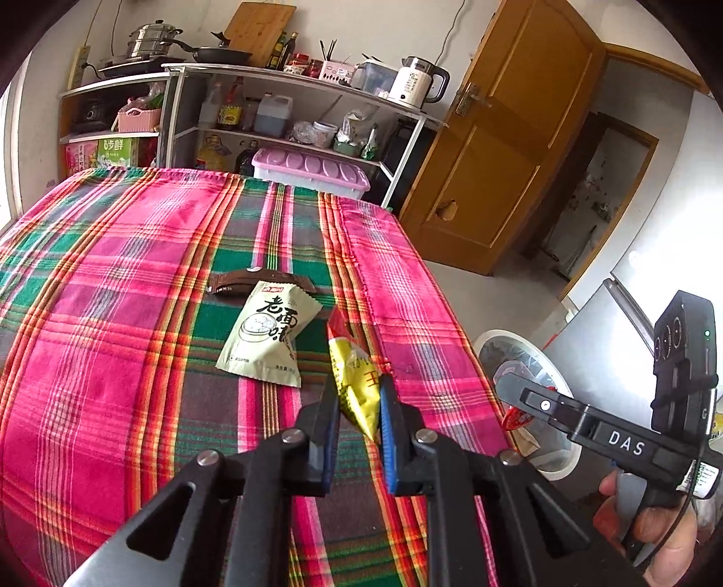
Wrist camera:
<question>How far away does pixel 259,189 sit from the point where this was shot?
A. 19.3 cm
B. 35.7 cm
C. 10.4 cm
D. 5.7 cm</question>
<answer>B</answer>
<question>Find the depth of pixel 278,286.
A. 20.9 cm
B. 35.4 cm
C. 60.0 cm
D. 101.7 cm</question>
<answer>A</answer>
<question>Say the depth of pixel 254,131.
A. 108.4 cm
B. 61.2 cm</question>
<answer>A</answer>
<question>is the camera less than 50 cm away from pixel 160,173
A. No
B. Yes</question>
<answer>B</answer>
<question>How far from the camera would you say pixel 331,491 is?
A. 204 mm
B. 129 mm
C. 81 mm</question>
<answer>B</answer>
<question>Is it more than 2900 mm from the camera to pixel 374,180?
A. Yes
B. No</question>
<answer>B</answer>
